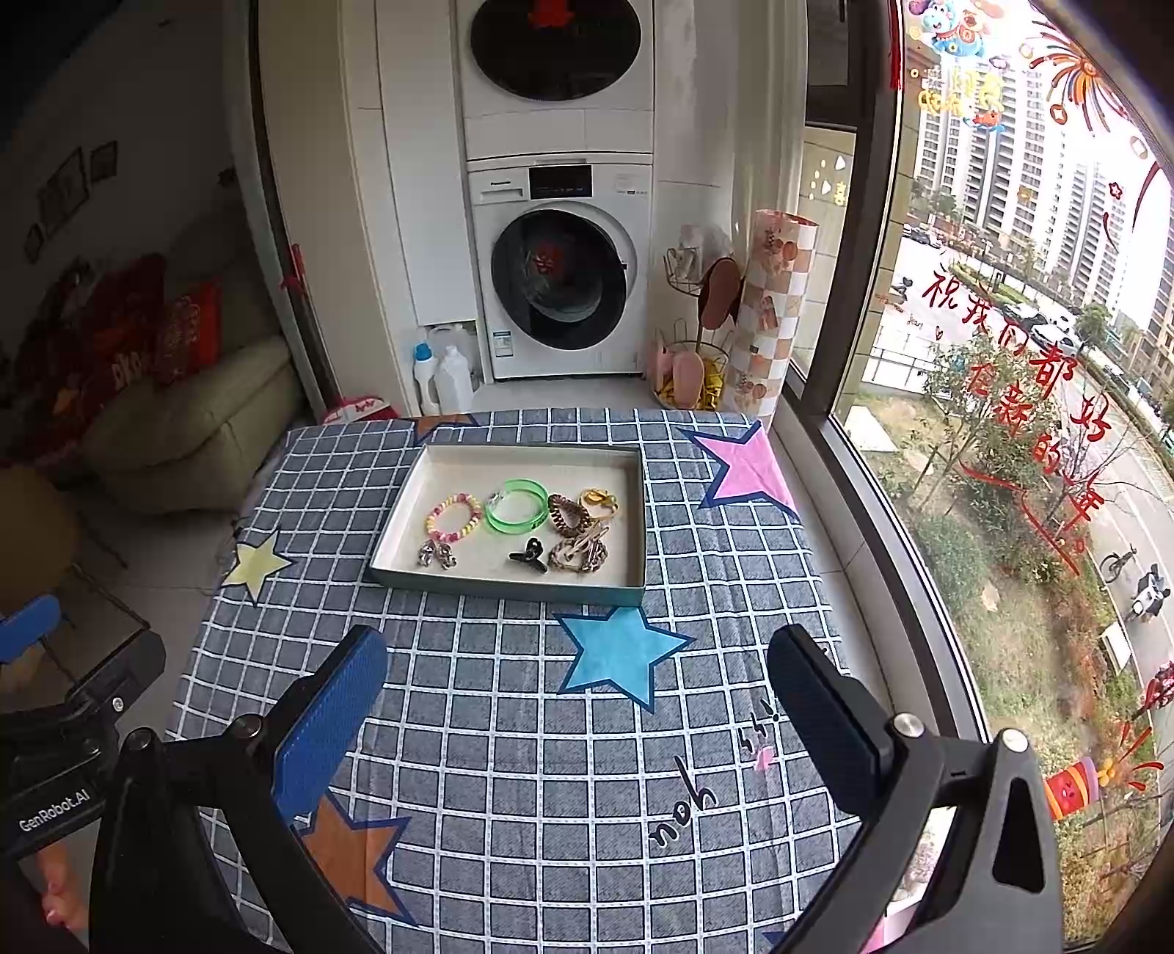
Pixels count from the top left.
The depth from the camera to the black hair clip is 47.9 cm.
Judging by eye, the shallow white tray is 59.9 cm from the camera.
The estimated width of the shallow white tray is 30.5 cm.
